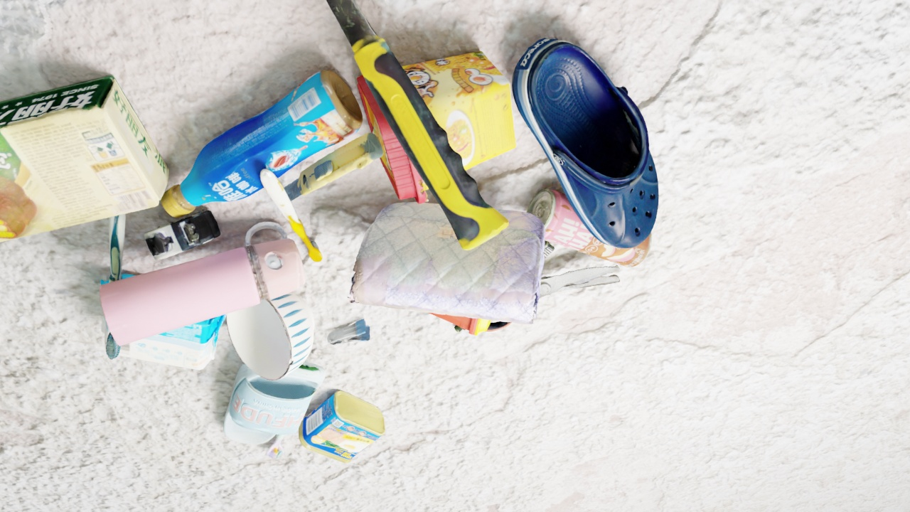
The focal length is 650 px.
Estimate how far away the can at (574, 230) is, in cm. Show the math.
Edge pixels: (529, 205), (642, 261)
Real size across the view ≈ 14.7 cm
Size in the image = sqrt((642 - 529)^2 + (261 - 205)^2) = 126 px
Depth = focal length * real size / size in the image = 650 * 14.7 / 126 = 75.8 cm
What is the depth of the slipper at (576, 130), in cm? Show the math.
Edge pixels: (538, 40), (647, 238)
Real size across the view ≈ 22.7 cm
Size in the image = sqrt((647 - 538)^2 + (238 - 40)^2) = 226 px
Depth = focal length * real size / size in the image = 650 * 22.7 / 226 = 65.3 cm
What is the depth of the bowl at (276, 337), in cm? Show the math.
Edge pixels: (235, 349), (314, 318)
Real size across the view ≈ 10.2 cm
Size in the image = sqrt((314 - 235)^2 + (349 - 318)^2) = 85 px
Depth = focal length * real size / size in the image = 650 * 10.2 / 85 = 78.0 cm
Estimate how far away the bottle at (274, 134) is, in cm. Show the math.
Edge pixels: (165, 210), (352, 91)
Real size across the view ≈ 21.5 cm
Size in the image = sqrt((352 - 165)^2 + (210 - 91)^2) = 222 px
Depth = focal length * real size / size in the image = 650 * 21.5 / 222 = 63.0 cm
